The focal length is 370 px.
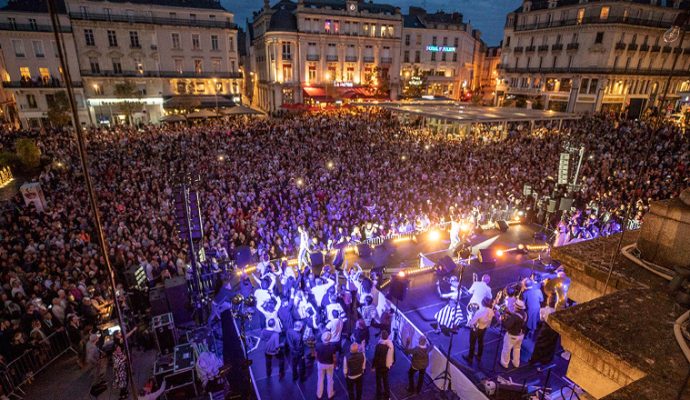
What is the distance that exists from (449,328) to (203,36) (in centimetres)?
4262

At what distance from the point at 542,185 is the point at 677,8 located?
132ft

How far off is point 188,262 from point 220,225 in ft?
6.74

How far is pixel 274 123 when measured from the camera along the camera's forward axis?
101ft

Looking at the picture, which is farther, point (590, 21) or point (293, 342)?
point (590, 21)

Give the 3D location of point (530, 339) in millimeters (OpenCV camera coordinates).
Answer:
(4525, 3403, 9070)

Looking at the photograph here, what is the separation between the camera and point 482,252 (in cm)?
1273

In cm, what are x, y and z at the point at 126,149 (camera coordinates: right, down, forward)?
(-1281, -296, 2180)

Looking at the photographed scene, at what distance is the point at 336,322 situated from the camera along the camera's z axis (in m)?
7.43

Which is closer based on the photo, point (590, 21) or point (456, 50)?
point (590, 21)

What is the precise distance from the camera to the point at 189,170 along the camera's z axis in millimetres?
18625

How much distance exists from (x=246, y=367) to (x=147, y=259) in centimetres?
620

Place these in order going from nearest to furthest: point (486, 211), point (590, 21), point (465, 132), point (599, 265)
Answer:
point (599, 265) → point (486, 211) → point (465, 132) → point (590, 21)

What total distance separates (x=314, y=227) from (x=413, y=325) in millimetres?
6461

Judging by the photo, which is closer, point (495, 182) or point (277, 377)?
point (277, 377)

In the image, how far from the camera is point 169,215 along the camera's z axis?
558 inches

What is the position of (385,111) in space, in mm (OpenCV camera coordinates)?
(4966, -10852, 45594)

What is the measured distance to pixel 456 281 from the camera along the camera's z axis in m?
10.6

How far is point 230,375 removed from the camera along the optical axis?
7531mm

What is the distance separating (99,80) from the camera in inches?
1500

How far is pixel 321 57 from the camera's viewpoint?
155 feet

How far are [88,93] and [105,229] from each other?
3292 centimetres

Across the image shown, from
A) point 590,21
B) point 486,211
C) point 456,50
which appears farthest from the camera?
point 456,50
